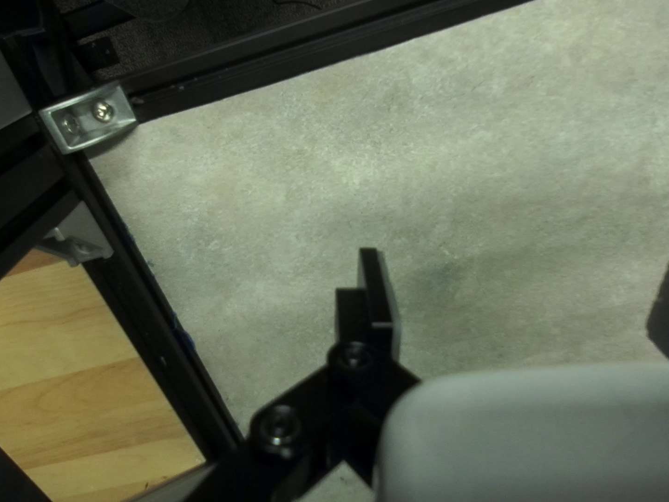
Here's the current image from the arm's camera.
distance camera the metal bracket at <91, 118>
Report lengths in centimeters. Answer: Maybe 21.1cm.
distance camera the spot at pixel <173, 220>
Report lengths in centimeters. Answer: Maybe 24.4cm.
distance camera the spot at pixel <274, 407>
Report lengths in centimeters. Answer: Maybe 9.9cm.
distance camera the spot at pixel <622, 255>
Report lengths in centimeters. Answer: Maybe 26.9cm.
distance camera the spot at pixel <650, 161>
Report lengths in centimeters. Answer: Maybe 24.2cm.
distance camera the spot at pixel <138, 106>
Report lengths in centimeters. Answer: Maybe 21.7cm.
